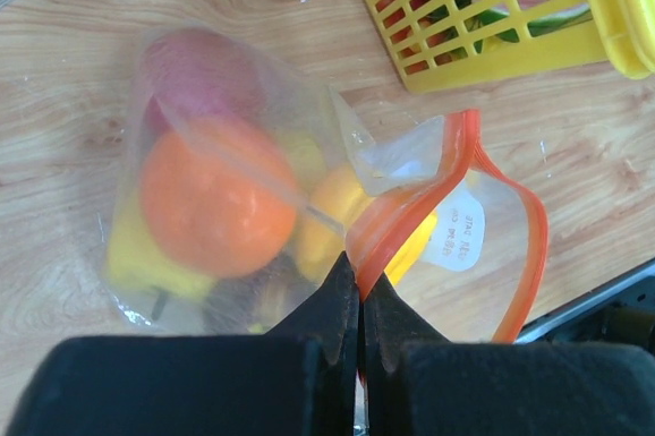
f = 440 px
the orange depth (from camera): 28 centimeters
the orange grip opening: 9 centimeters
